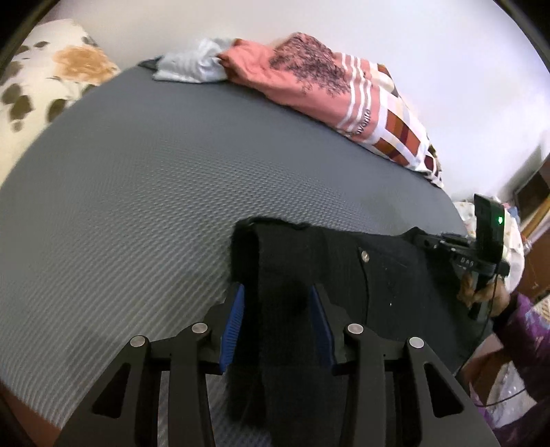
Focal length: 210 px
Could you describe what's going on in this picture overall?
A dark garment that looks like black pants is draped over the edge of a bed covered with a grey sheet, with patterned fabrics lying along the far side. On the right, a person's hand holds a black gripper-like device near the garment. The dark jaws of another gripper reach in from the bottom of the view.

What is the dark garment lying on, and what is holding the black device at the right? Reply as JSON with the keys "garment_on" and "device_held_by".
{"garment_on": "grey bed", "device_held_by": "a person's hand"}

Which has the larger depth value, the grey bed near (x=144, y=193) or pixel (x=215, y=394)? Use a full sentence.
Of the grey bed near (x=144, y=193) and pixel (x=215, y=394), the more distant from the viewpoint is the grey bed near (x=144, y=193).

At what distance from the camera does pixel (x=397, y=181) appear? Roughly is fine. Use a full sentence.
The estimated depth of pixel (x=397, y=181) from the camera is 423 mm.

